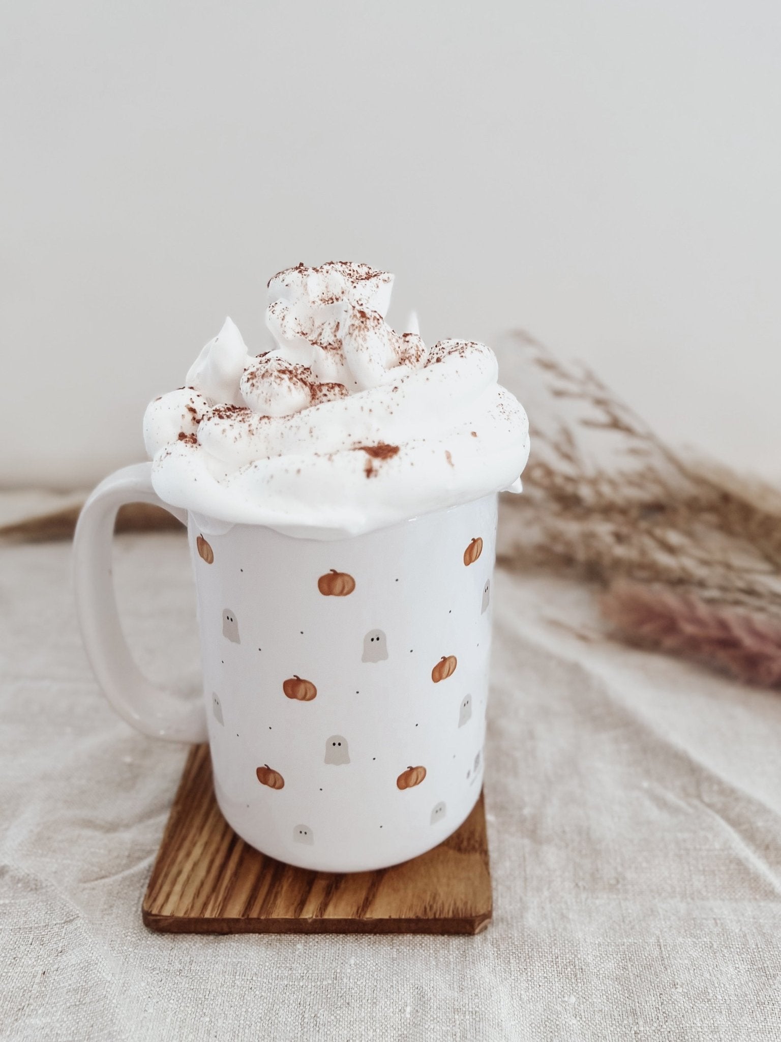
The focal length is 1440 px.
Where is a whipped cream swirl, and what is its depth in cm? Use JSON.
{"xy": [334, 418], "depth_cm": 37.2}
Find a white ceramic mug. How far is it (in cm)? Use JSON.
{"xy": [321, 673], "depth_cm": 39.3}
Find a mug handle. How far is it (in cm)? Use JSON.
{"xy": [106, 617], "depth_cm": 44.8}
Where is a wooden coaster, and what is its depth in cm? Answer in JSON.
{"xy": [301, 895], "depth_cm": 42.5}
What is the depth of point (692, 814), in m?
0.477
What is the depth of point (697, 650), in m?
0.573
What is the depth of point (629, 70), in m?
0.585
